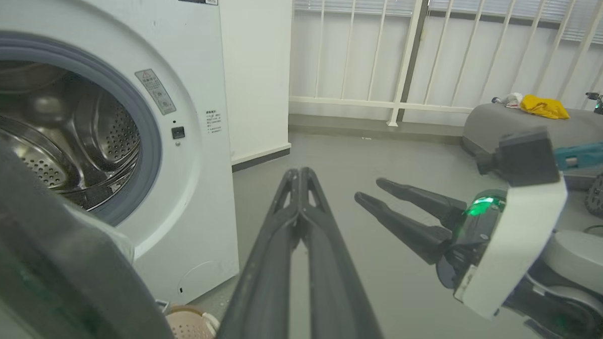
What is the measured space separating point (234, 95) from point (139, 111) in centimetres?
75.2

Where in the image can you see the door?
[60,283]

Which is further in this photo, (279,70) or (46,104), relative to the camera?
(279,70)

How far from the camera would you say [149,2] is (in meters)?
0.352

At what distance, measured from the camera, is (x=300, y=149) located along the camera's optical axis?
1.547 metres

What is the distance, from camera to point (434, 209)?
237 mm

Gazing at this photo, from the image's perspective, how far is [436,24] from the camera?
1.420m

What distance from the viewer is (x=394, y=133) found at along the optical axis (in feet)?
5.606

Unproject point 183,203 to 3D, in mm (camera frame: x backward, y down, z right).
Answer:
(-526, 71, -250)

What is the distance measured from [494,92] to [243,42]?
1.564 metres

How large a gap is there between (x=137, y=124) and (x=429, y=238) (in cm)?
46.6

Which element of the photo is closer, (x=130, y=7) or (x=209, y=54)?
(x=130, y=7)

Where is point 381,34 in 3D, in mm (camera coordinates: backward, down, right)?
(-1522, -859, 505)

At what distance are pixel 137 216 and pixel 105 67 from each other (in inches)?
10.98

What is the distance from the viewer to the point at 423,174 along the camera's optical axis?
132.3cm

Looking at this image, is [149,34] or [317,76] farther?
[317,76]

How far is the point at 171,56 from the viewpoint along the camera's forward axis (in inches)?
15.67

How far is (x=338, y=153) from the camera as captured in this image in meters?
1.501
